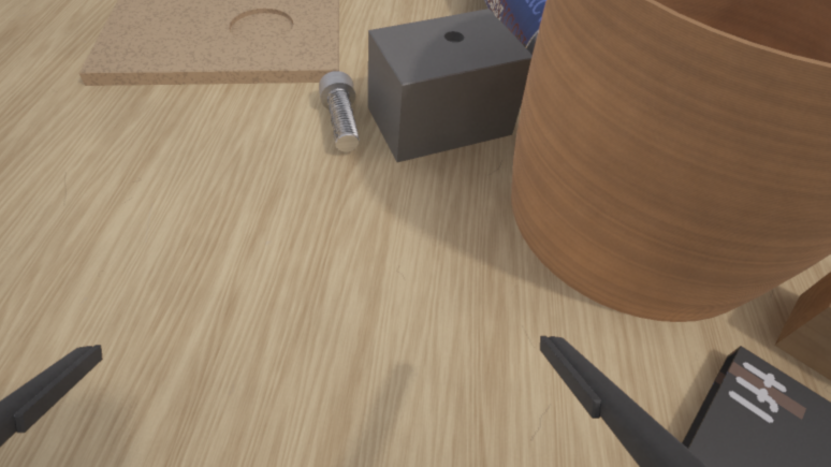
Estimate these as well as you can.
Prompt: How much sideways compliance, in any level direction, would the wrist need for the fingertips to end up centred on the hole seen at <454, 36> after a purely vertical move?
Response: 6.6in.

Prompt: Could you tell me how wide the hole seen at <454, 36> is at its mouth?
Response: 0.4in.

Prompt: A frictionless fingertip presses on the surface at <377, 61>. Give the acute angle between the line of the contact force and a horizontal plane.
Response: 0°.

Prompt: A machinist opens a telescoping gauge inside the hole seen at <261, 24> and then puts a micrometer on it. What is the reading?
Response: 1.5in.

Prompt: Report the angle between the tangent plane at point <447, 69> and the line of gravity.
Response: 89°.

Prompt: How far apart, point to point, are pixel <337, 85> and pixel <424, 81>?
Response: 2.4in.

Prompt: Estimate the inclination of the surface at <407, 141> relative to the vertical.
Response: 0°.

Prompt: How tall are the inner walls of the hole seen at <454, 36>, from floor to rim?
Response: 0.2in.

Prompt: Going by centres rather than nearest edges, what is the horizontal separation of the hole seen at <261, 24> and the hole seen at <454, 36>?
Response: 5.0in.

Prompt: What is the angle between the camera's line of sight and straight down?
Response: 37°.

